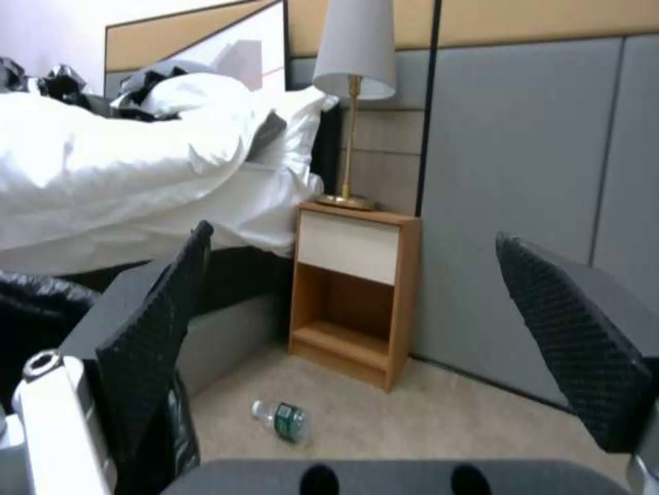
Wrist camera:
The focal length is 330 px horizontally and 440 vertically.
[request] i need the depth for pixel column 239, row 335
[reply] Maybe 41.4 inches.
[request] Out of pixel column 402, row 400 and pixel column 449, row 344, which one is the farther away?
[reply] I think pixel column 449, row 344.
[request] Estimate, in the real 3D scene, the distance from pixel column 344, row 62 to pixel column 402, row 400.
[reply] approx 32.0 inches
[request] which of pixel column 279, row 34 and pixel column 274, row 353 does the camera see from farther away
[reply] Pixel column 279, row 34 is further away.
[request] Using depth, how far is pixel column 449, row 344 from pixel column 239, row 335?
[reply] Somewhere around 29.9 inches.
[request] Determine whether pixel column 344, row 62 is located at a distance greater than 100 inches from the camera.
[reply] Nope.
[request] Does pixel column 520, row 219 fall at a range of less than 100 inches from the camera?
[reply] Yep.
